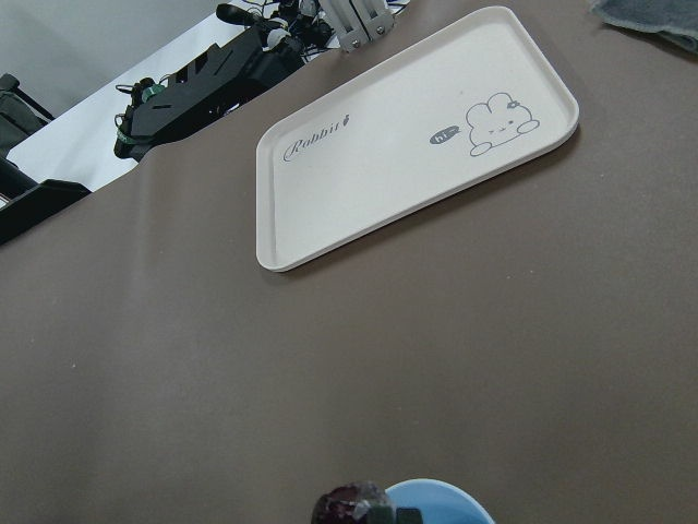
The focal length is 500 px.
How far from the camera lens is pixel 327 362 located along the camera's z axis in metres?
0.392

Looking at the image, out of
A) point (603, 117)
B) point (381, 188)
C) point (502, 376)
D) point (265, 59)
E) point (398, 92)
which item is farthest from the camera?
point (265, 59)

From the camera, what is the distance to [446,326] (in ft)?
1.174

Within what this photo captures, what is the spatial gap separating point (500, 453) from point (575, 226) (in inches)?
6.40

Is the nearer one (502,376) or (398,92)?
(502,376)

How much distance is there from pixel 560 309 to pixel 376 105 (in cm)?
30.7

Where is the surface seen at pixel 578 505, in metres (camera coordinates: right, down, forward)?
(0.120, 0.129, 0.264)

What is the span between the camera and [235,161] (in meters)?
0.620

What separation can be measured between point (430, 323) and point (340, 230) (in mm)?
137

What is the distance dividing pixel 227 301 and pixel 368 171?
0.185 m

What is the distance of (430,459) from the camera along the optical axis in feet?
1.032

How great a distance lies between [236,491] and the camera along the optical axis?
0.370 meters

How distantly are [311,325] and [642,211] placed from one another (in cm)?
25.7

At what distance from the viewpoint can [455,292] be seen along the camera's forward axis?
369 millimetres

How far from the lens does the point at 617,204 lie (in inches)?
13.52

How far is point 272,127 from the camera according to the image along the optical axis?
600mm

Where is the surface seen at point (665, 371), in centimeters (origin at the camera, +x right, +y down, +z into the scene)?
(17.4, 6.1, 27.7)

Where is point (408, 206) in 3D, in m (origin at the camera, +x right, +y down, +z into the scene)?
(0.048, -0.045, 0.421)

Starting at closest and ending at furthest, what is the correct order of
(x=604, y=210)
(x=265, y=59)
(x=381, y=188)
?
(x=604, y=210) → (x=381, y=188) → (x=265, y=59)

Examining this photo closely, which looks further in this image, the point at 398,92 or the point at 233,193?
the point at 233,193

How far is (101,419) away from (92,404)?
0.029 meters

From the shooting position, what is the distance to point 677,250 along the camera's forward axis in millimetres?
308

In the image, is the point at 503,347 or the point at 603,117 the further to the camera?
the point at 603,117
